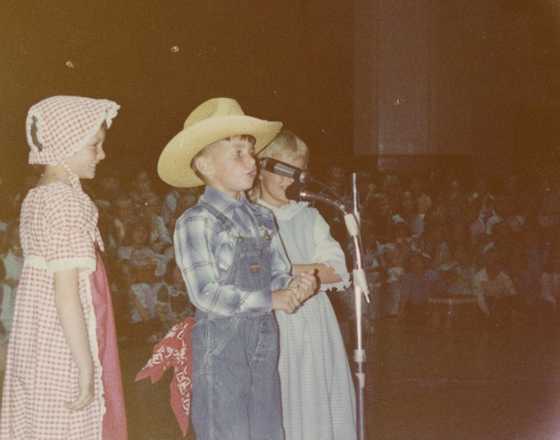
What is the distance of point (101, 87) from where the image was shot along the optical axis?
6.94m

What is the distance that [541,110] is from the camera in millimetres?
9055

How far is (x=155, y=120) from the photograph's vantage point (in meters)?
7.45

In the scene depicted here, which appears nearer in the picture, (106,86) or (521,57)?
(106,86)

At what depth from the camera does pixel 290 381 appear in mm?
2385

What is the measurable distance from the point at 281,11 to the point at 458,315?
4130 millimetres

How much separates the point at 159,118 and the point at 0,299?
3.34m

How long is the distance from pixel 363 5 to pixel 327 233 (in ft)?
21.2

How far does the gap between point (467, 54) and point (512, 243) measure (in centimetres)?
335

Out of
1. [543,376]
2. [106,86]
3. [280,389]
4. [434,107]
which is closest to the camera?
[280,389]

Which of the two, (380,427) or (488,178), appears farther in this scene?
(488,178)

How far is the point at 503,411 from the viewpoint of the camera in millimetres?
3814

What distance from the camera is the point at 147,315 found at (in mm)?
5328

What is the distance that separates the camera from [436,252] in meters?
6.35

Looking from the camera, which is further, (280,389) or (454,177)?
(454,177)

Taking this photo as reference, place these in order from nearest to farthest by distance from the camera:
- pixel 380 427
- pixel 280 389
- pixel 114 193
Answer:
pixel 280 389
pixel 380 427
pixel 114 193

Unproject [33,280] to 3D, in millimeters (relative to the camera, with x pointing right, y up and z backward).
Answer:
(-616, -152, -1774)

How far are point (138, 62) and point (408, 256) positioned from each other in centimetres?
334

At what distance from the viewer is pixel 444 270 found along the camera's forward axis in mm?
6289

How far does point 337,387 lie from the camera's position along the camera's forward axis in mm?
2504

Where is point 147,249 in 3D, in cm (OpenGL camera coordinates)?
(-100, -22, -537)

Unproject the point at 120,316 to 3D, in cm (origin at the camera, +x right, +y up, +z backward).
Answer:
(-117, -71, -523)

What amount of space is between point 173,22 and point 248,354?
19.7ft
